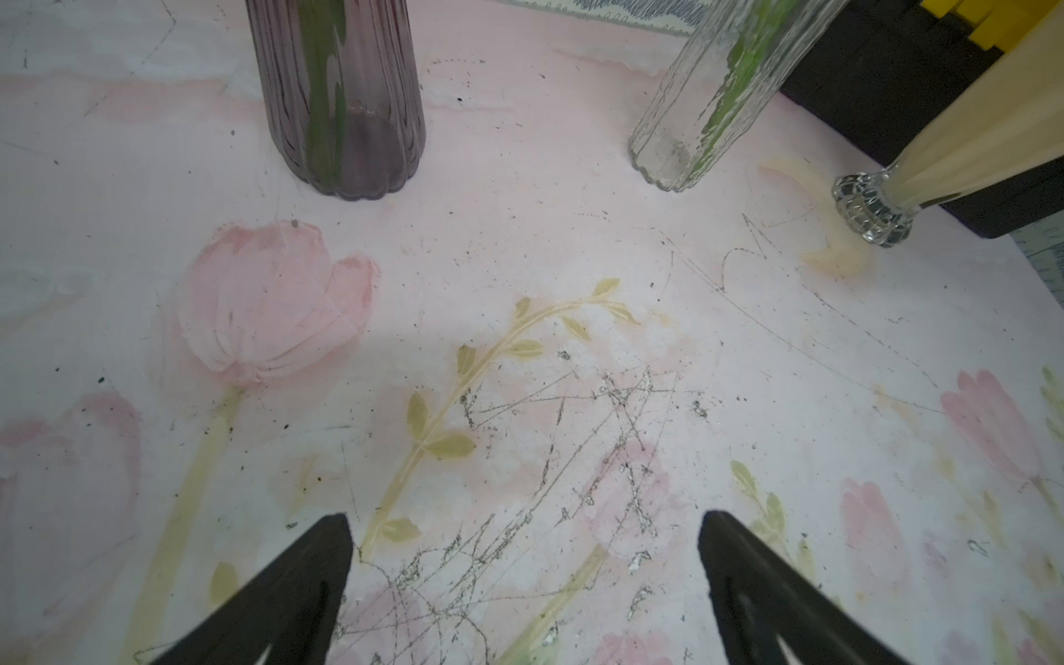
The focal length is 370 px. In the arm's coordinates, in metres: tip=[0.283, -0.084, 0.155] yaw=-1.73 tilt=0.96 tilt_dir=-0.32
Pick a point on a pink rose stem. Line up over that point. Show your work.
Pink rose stem: pixel (149, 610)
Spot straight below the gripper: (471, 530)
Gap right in the image ≈ -0.146 m
Gap up in the image ≈ -0.031 m
Image right, in the arm's axes = (cos(yaw), sin(yaw)) = (cos(-1.73), sin(-1.73)) = (-0.159, -0.987)
Image up, in the arm's axes = (-sin(yaw), cos(yaw)) = (0.987, -0.159)
Move = gap right × image right + gap up × image up = -0.146 × (-0.159, -0.987) + (-0.031) × (0.987, -0.159) = (-0.007, 0.149) m
Target = tip + move = (0.283, -0.084) + (-0.007, 0.149) = (0.276, 0.065) m
Distance to move = √((-0.007)² + 0.149²) = 0.149 m
Lined up before the move (within 0.02 m)? 0.149 ≥ 0.02, so no
